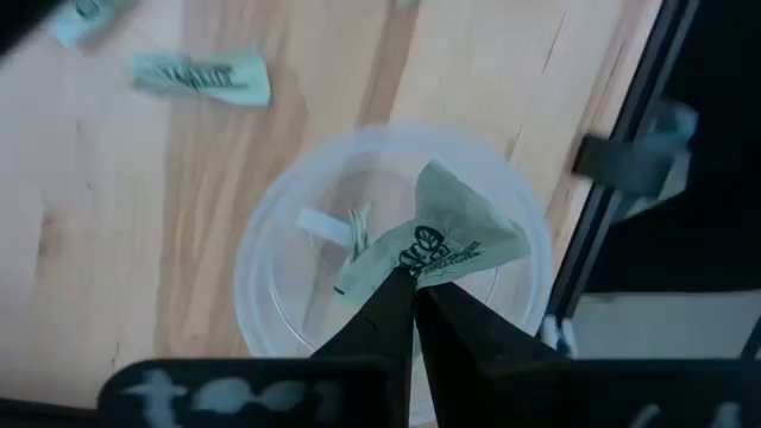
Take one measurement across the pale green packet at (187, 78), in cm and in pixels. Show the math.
Actual size ≈ 6.1 cm
Endpoints: (133, 78), (268, 78)
Size in pixels = 268 - 133 = 135 px
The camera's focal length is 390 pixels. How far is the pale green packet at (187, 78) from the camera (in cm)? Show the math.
Distance = focal length · actual size / size in pixels = 390 · 6.1 / 135 = 17.6 cm
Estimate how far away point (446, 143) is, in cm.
20.8
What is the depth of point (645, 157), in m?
0.222
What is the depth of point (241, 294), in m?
0.209
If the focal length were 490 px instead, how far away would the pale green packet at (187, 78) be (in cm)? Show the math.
Distance = focal length · actual size / size in pixels = 490 · 6.1 / 135 = 22.1 cm
